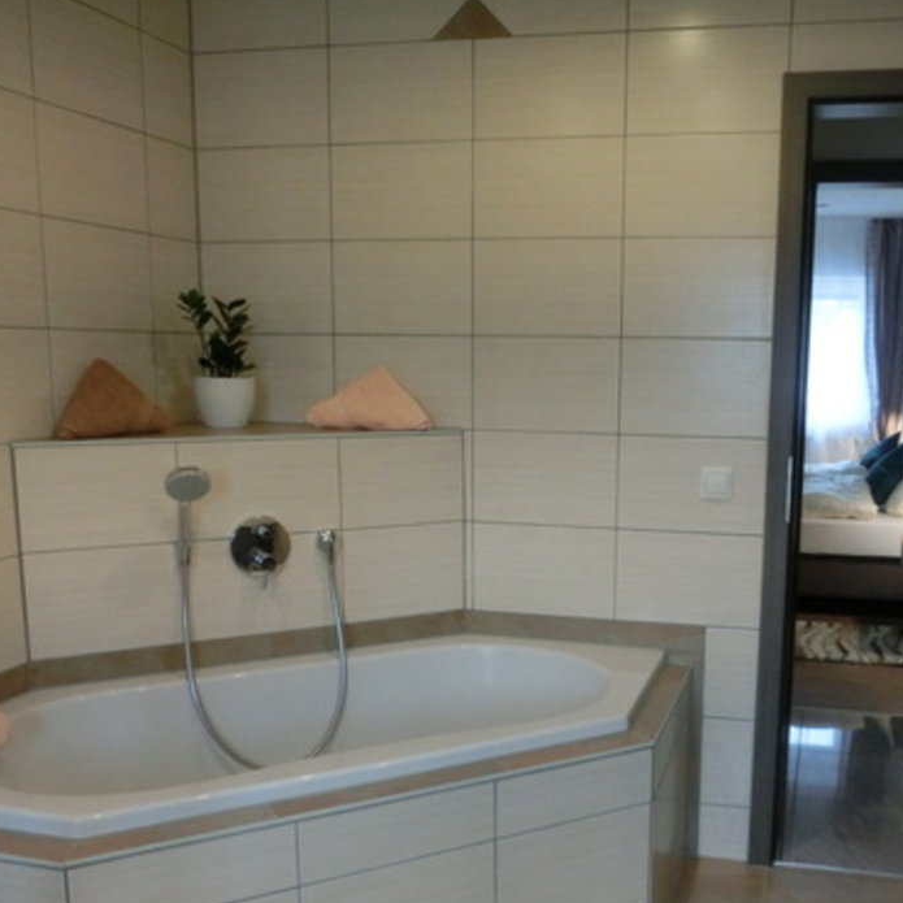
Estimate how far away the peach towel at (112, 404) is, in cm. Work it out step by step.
Edges: (56, 423), (170, 423)
True size ≈ 27.7 cm
Apparent size = 170 − 56 = 114 px
Focal length ≈ 1080 px
Distance from the camera = focal length × true size / apparent size = 1080 × 27.7 / 114 = 262.4 cm
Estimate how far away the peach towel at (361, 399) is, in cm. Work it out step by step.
Edges: (306, 417), (431, 418)
True size ≈ 33.6 cm
Apparent size = √((431 − 306)² + (418 − 417)²) = 125 px
Distance from the camera = focal length × true size / apparent size = 1080 × 33.6 / 125 = 290.3 cm
